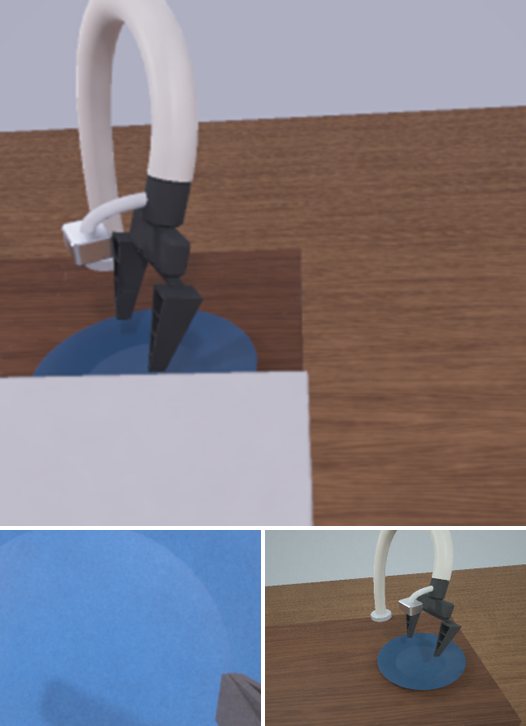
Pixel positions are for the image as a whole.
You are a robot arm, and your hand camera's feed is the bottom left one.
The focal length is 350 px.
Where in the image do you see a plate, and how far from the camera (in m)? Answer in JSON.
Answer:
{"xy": [72, 618], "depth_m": 0.169}

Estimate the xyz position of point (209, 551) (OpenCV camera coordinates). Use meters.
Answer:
(0.037, -0.037, 0.173)

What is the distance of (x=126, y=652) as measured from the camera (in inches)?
6.84

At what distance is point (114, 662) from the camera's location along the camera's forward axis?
6.82 inches

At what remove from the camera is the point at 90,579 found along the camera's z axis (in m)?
0.169

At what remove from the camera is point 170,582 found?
17.5cm

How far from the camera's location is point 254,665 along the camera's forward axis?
0.180 metres

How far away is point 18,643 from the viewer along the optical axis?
0.543 ft

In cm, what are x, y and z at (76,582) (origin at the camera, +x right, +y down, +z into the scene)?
(-2.6, -2.2, 16.8)

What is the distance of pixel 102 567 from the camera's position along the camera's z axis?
0.170m

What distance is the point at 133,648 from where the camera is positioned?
17.4 cm
